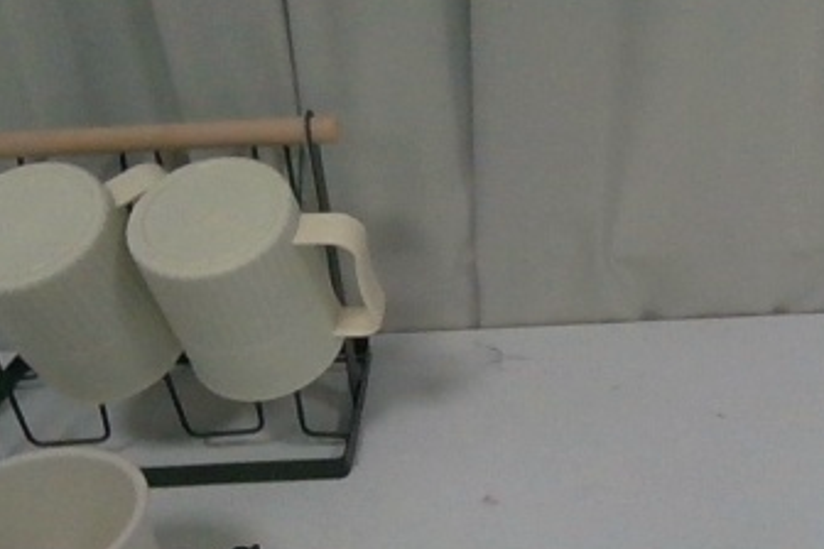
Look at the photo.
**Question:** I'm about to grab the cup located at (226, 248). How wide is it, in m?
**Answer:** 0.093 meters

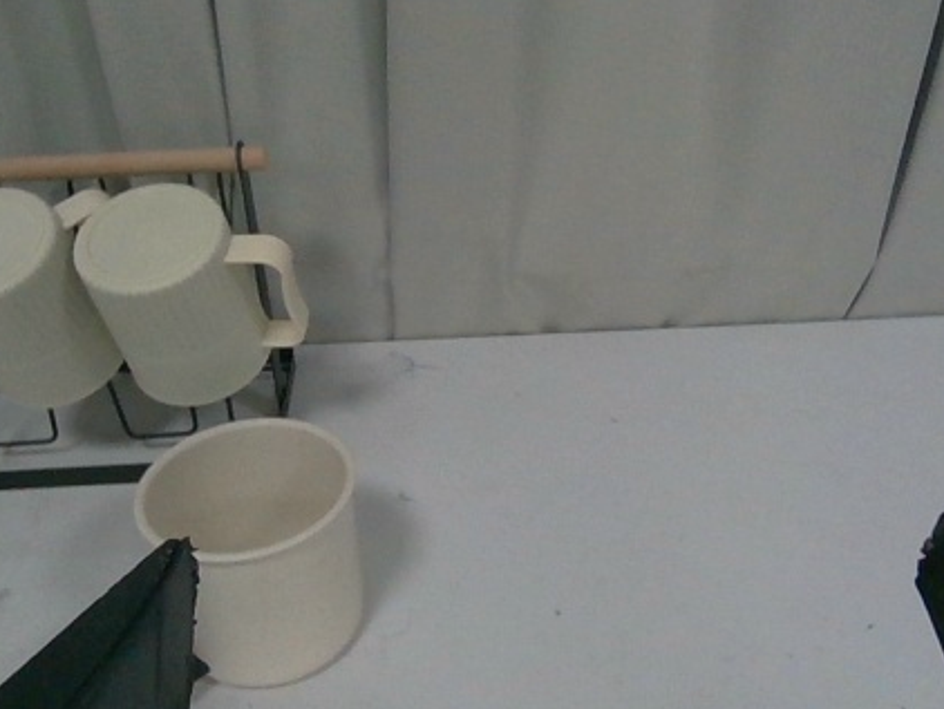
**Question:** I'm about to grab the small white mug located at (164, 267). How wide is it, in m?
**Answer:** 0.093 meters

